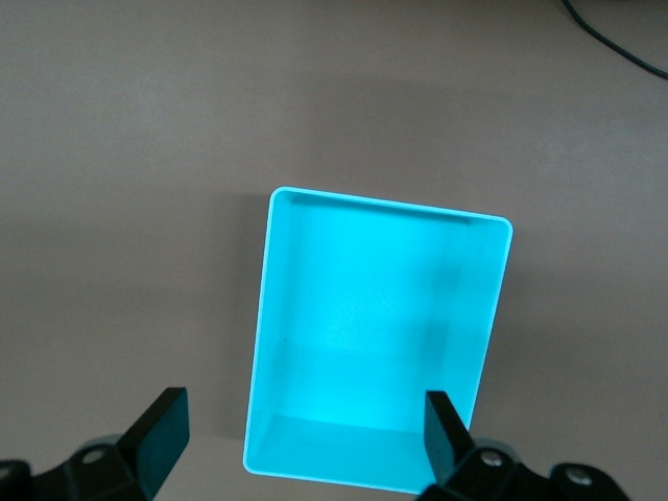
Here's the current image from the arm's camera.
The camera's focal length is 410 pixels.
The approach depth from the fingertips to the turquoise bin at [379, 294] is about 332 millimeters.
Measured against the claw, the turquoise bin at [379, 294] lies right.
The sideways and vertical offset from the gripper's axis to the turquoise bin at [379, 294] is 66 millimeters to the right and 31 millimeters down.
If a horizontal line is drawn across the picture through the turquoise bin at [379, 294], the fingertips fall below it.
